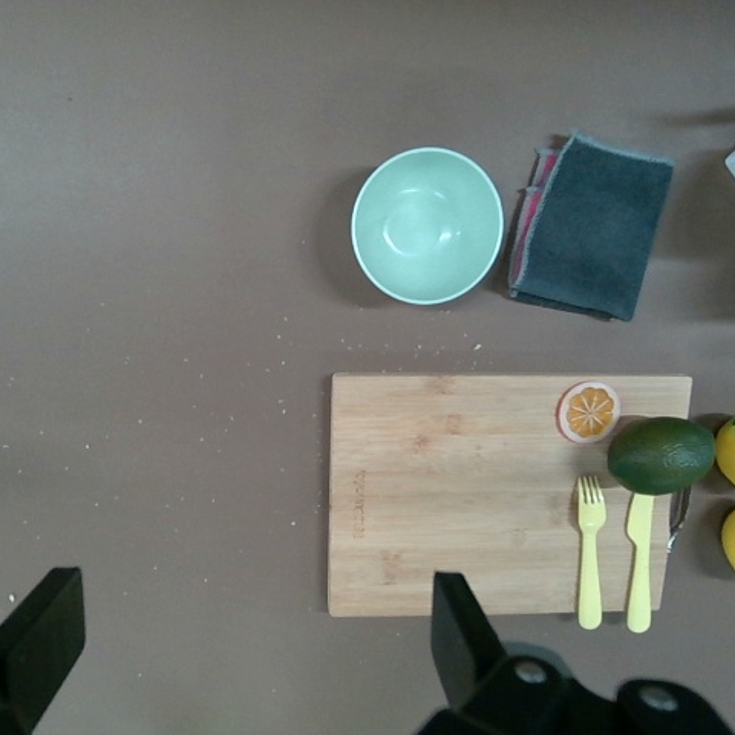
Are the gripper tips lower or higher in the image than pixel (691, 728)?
Higher

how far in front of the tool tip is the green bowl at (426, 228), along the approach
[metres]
0.35 metres

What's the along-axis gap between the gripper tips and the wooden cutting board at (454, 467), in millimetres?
368 millimetres

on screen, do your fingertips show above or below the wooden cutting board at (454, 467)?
Below

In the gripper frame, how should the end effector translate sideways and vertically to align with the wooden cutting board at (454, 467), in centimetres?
15 centimetres right, then 7 centimetres down

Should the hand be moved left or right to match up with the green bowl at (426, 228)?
Right

